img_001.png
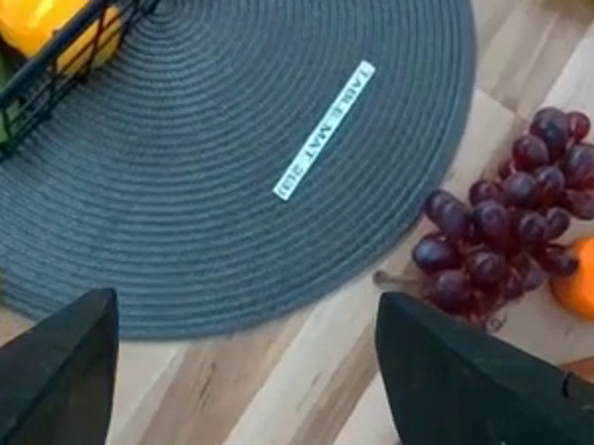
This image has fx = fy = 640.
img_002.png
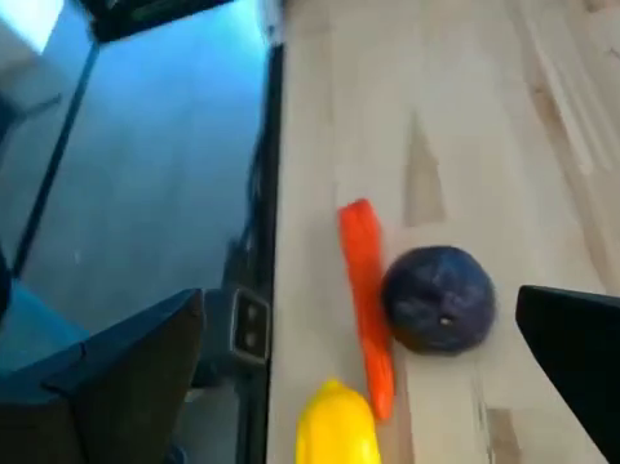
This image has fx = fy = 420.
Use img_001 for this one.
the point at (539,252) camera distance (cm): 33.4
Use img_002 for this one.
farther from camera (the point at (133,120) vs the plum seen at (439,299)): point at (133,120)
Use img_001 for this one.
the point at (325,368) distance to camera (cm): 32.7
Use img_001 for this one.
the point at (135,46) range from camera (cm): 34.3
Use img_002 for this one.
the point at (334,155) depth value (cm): 36.4
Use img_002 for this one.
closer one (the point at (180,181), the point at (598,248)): point at (598,248)
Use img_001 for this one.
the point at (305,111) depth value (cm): 35.5
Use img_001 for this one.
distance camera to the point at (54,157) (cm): 31.9
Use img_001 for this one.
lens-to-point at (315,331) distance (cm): 33.0
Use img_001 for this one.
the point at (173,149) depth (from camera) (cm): 33.4
